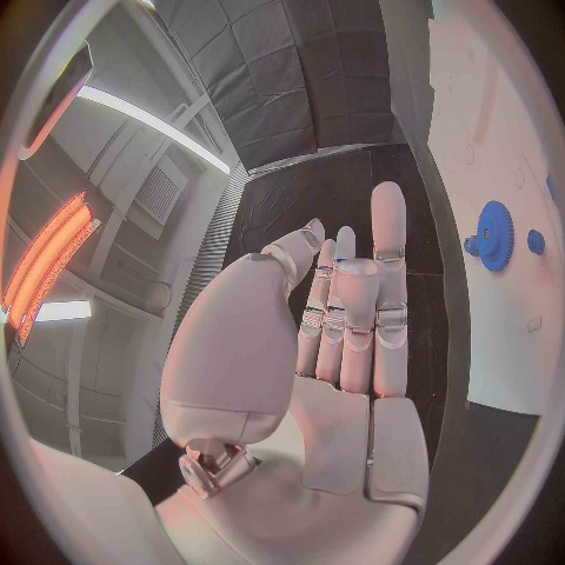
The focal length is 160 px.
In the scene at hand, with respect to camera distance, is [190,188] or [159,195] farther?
[190,188]

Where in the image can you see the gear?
(493, 234)

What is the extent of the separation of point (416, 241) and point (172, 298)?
1920mm

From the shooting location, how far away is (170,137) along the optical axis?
0.94 m

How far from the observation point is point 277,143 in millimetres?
1060

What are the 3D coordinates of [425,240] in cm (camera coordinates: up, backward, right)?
(17.0, -59.4, 68.4)

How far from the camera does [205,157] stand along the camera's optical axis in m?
1.34

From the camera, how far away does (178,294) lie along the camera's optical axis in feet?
4.32

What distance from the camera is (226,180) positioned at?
159.3cm

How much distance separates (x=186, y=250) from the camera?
146.6cm

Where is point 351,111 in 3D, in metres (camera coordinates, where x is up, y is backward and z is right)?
(0.910, -0.764, 0.433)

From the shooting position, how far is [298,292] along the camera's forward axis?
782mm

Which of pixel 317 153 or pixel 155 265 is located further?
pixel 155 265

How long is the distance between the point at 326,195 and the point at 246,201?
67.7cm

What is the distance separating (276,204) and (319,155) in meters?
0.47

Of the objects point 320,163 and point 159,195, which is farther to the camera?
point 159,195

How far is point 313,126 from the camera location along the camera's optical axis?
2.994ft

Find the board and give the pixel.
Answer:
[499,131]

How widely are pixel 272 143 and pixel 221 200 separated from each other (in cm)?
70.3
